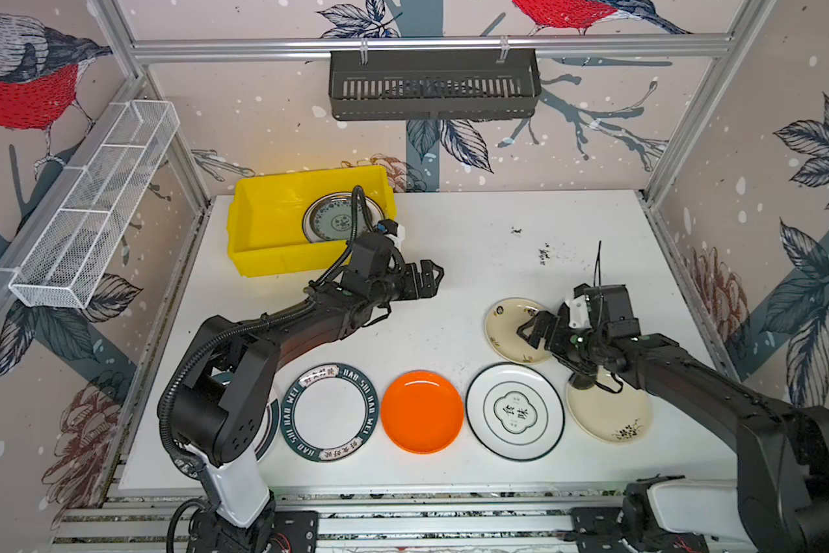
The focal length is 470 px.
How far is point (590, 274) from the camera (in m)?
1.084
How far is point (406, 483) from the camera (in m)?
0.810
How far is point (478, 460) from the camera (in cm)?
82.2
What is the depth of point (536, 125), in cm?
115.3
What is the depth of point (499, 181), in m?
1.264
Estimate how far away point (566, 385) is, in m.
0.897
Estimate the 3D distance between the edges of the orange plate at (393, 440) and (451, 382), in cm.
14.9
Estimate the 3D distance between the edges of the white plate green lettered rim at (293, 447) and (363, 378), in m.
0.169
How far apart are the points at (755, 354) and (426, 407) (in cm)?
64.8
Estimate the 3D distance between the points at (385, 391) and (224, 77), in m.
0.746
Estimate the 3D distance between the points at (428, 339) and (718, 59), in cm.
83.6
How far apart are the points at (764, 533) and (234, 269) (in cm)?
96.8
